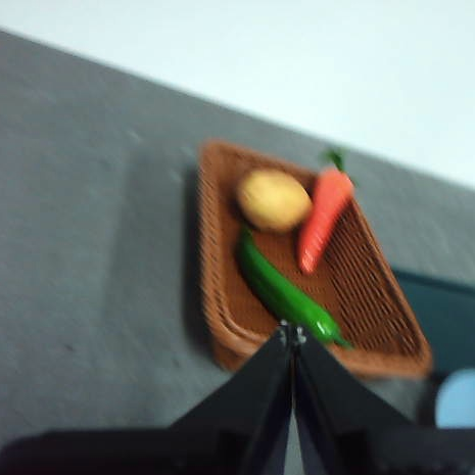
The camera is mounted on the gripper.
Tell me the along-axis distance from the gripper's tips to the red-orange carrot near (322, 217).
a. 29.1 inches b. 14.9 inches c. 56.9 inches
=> b
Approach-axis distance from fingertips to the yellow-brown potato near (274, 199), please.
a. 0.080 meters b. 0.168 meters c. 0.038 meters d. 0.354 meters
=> d
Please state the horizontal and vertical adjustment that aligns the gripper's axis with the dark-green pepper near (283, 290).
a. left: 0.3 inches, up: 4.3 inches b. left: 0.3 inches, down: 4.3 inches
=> b
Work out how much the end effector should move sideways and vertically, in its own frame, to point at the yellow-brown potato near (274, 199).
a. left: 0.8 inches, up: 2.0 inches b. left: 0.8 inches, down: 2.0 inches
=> b
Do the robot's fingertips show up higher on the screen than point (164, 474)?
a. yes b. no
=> a
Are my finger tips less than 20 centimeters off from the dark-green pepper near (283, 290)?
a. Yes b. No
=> b
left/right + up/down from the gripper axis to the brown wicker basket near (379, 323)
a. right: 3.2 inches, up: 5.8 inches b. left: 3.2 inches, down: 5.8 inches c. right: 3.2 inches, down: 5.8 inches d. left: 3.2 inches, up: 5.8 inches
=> c
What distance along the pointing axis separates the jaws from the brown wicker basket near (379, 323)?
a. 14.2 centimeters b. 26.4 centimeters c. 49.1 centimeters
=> b
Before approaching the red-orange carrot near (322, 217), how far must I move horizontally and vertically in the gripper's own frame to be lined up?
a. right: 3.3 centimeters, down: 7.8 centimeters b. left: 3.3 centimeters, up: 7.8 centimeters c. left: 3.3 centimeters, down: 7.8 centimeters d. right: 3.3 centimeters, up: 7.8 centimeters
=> a
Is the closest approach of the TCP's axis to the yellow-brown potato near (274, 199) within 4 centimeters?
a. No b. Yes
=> a
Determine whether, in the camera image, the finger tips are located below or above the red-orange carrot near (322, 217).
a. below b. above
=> a
